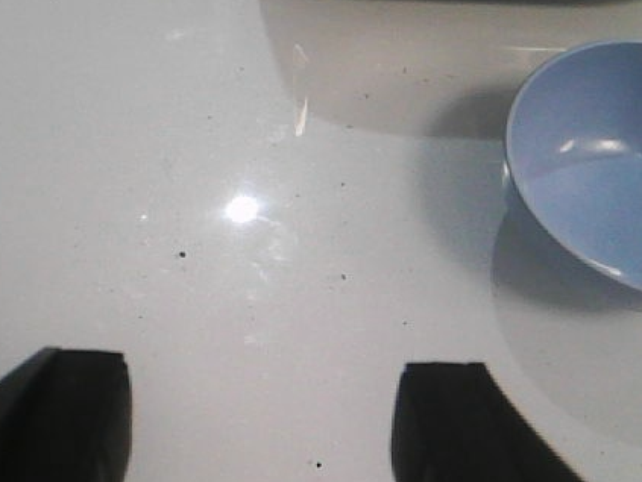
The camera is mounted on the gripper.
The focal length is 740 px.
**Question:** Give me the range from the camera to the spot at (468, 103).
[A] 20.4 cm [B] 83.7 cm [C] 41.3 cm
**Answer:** C

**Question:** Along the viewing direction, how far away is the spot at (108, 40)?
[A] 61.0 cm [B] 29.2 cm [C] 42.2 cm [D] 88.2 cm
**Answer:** C

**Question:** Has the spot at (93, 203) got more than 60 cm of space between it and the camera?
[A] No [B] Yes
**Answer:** A

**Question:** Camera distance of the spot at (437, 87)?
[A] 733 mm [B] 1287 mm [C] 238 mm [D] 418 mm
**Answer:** D

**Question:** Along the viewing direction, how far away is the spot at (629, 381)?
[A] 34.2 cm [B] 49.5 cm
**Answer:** A

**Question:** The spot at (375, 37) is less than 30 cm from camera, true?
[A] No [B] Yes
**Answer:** A

